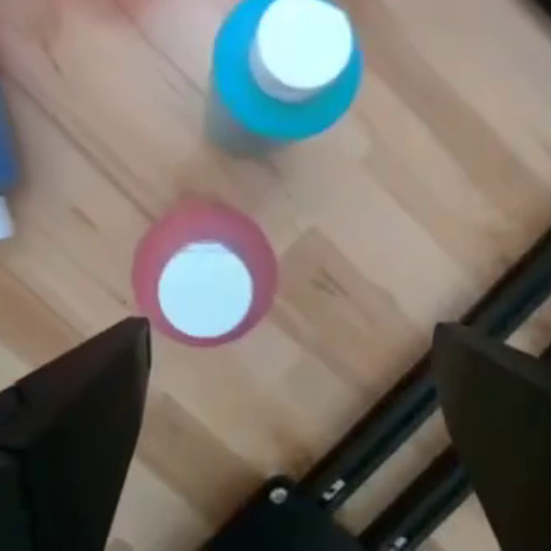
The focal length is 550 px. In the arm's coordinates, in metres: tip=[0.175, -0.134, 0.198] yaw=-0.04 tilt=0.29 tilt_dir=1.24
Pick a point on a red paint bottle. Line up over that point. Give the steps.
Red paint bottle: pixel (203, 274)
Spot straight below the gripper: (231, 251)
Gap right in the image ≈ -0.017 m
Gap up in the image ≈ 0.007 m (measured in the arm's xy plane; from this camera angle, the point appears below the landing spot)
Image right, in the arm's axes = (cos(yaw), sin(yaw)) = (cos(-0.04), sin(-0.04)) = (0.999, -0.040)
Image up, in the arm's axes = (-sin(yaw), cos(yaw)) = (0.040, 0.999)
Move = gap right × image right + gap up × image up = -0.017 × (0.999, -0.040) + 0.007 × (0.040, 0.999) = (-0.017, 0.008) m
Goal = tip + move = (0.175, -0.134) + (-0.017, 0.008) = (0.158, -0.126) m
Distance to move = √((-0.017)² + 0.008²) = 0.019 m
Lined up already (within 0.02 m)? 0.019 < 0.02, so yes
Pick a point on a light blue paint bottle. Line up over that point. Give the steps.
Light blue paint bottle: pixel (279, 61)
Spot straight below the gripper: (231, 251)
Gap right in the image ≈ 0.003 m
Gap up in the image ≈ 0.066 m
Image right, in the arm's axes = (cos(yaw), sin(yaw)) = (cos(-0.04), sin(-0.04)) = (0.999, -0.040)
Image up, in the arm's axes = (-sin(yaw), cos(yaw)) = (0.040, 0.999)
Move = gap right × image right + gap up × image up = 0.003 × (0.999, -0.040) + 0.066 × (0.040, 0.999) = (0.006, 0.066) m
Goal = tip + move = (0.175, -0.134) + (0.006, 0.066) = (0.181, -0.068) m
Distance to move = √(0.006² + 0.066²) = 0.066 m
Lined up already (within 0.02 m)? 0.066 ≥ 0.02, so no
